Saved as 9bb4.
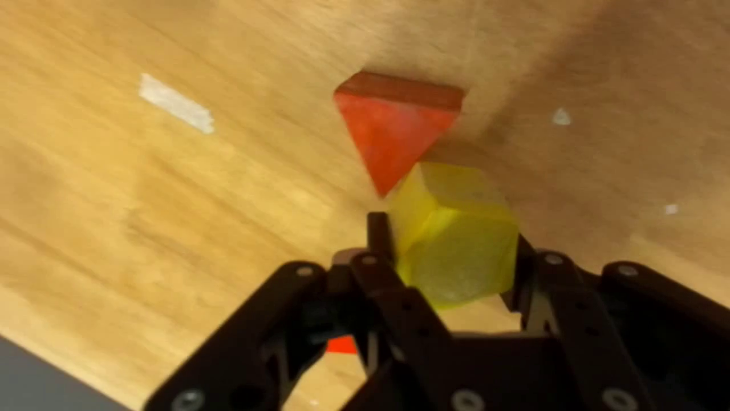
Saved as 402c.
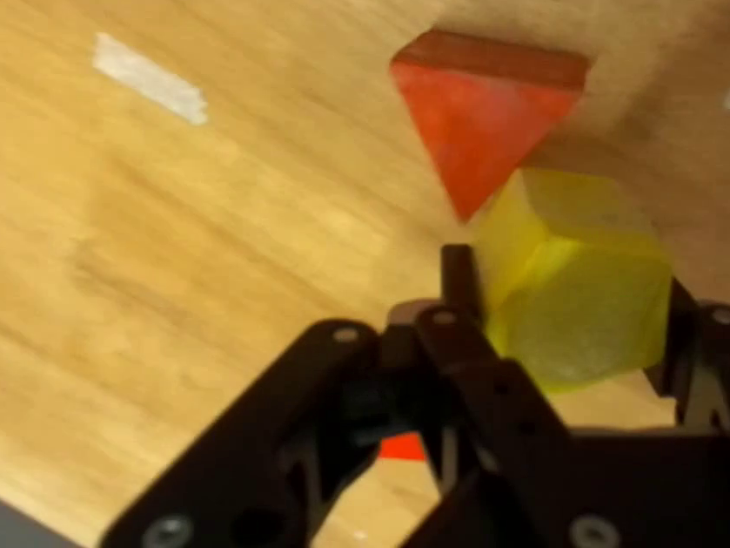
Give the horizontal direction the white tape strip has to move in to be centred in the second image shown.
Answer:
Right
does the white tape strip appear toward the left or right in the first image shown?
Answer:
Left
